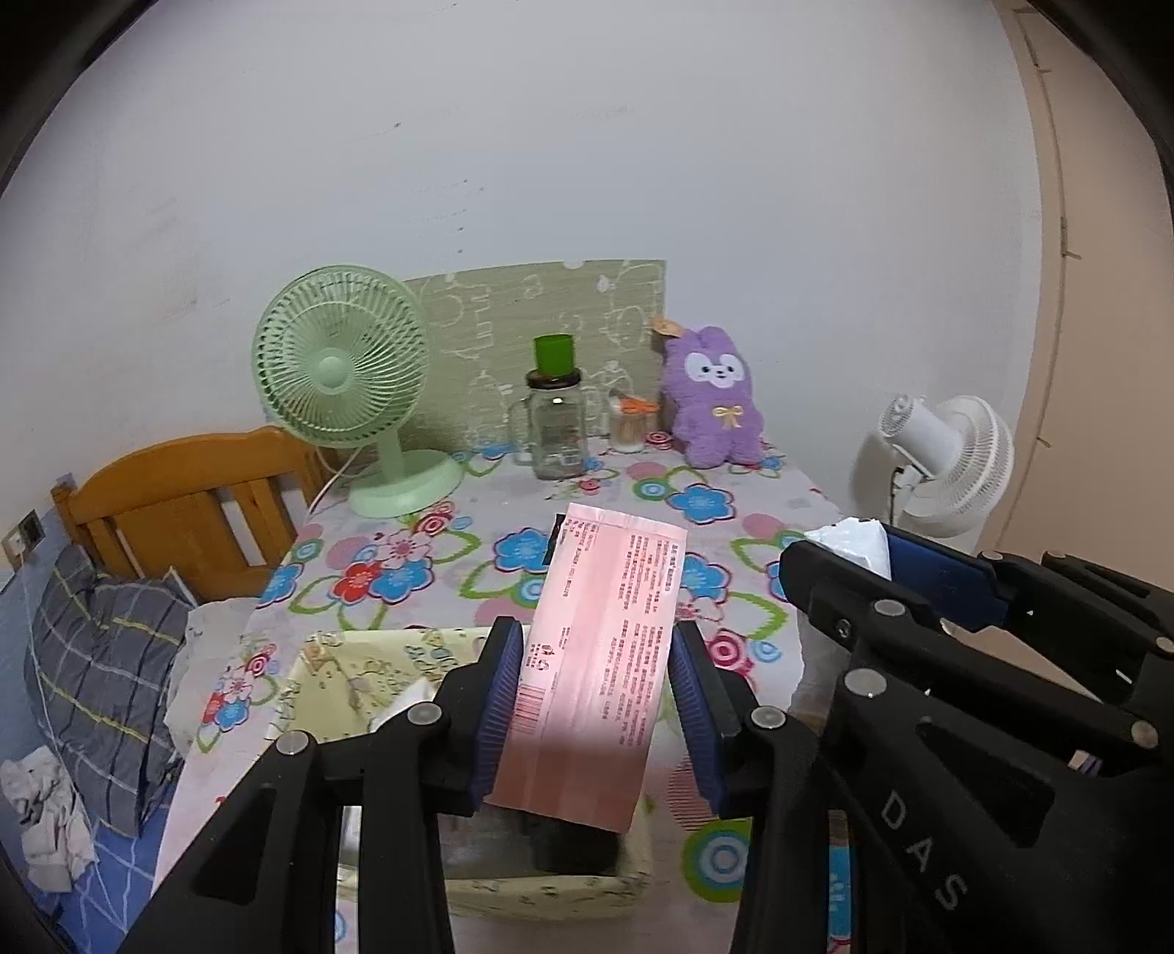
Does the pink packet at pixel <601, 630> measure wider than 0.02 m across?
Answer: yes
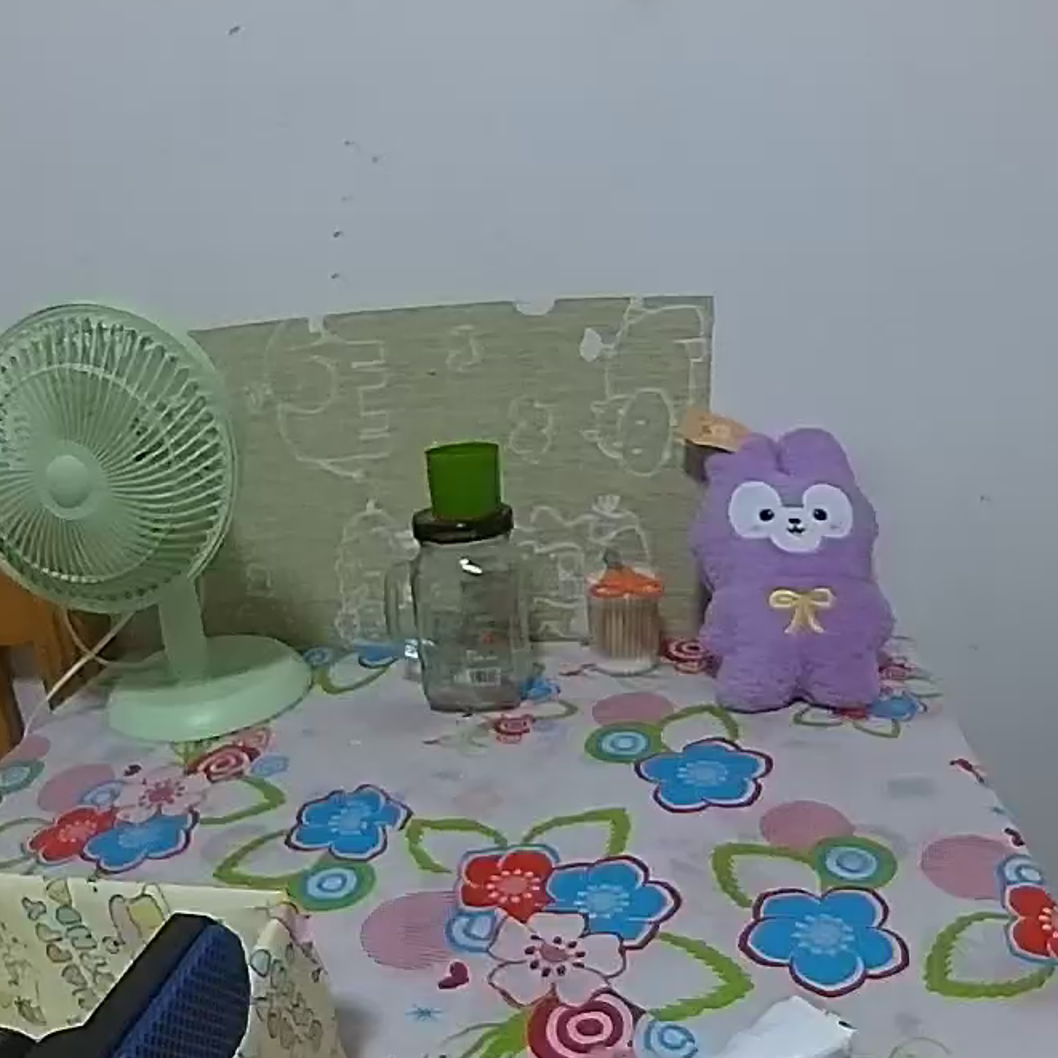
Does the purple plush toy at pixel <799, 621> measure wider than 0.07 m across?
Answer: yes
